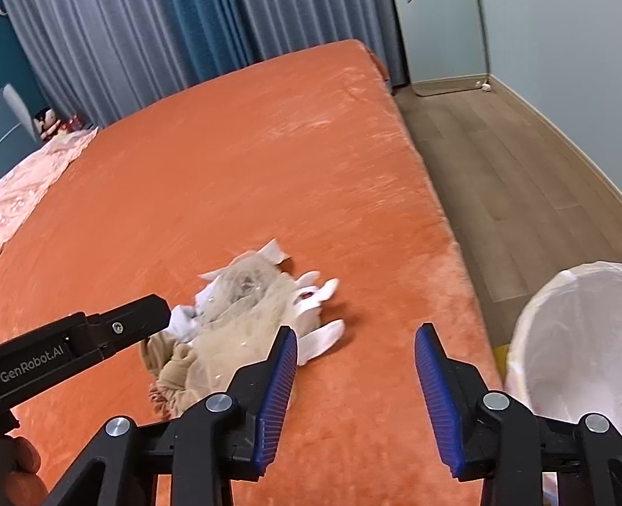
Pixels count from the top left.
[INFO] the white-lined waste bin at [618, 362] vs the wooden floor at [511, 164] closest: The white-lined waste bin.
[INFO] point [506, 240] depth estimate: 96.1 centimeters.
[INFO] spatial distance the white-lined waste bin at [618, 362] to the wooden floor at [511, 164]: 108.1 centimeters.
[INFO] real distance point [513, 249] to point [506, 240]: 4.4 centimeters.
[INFO] measured depth of point [325, 454]: 27.8 centimeters.
[INFO] far object point [483, 115] vs point [327, 414]: Point [483, 115].
